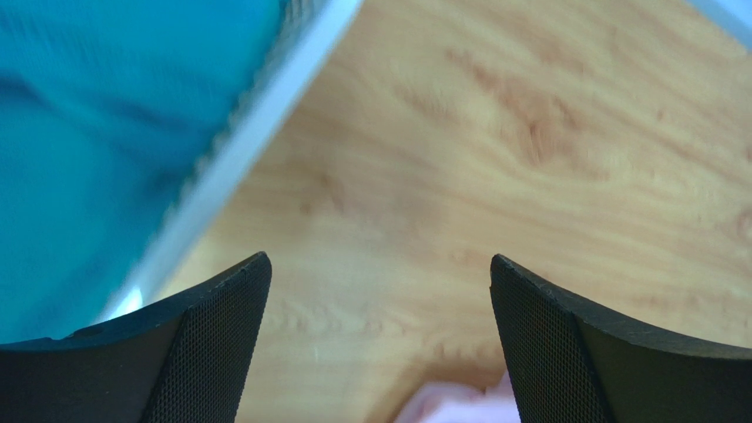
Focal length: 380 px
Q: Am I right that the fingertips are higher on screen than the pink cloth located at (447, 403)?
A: Yes.
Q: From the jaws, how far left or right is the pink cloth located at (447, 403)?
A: 51 millimetres right.
